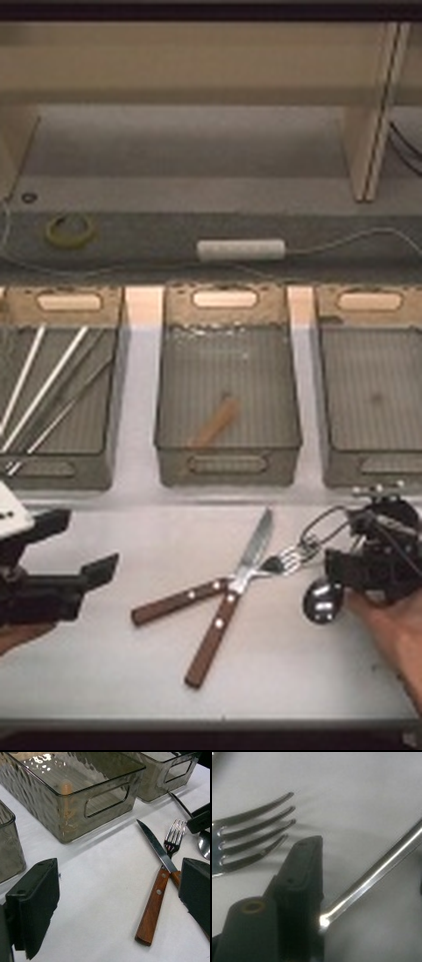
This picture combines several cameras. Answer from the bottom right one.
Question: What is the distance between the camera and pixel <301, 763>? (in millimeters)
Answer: 126 millimeters

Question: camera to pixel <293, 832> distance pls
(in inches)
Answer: 4.8 inches

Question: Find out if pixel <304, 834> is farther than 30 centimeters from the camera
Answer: nope

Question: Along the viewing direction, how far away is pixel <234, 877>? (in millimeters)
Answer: 123 millimeters

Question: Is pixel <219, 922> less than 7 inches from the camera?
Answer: yep

